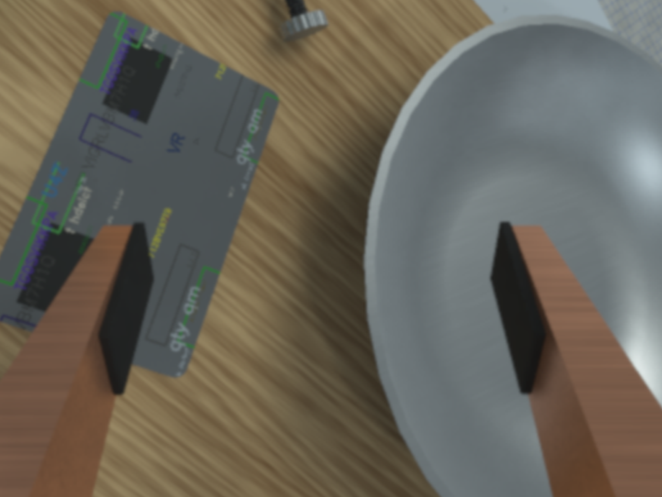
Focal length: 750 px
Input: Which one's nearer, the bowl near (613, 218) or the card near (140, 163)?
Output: The card.
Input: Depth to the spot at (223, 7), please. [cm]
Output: Approximately 21.5 cm.
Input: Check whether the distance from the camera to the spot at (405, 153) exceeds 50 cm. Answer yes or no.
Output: No.
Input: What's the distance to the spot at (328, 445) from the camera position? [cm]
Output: Approximately 22.2 cm.
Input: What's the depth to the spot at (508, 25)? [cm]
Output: Approximately 22.5 cm.
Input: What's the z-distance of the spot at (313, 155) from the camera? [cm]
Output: Approximately 22.6 cm.
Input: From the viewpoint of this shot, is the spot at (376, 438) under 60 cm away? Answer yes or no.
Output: Yes.
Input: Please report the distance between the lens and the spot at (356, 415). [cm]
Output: Approximately 22.7 cm.
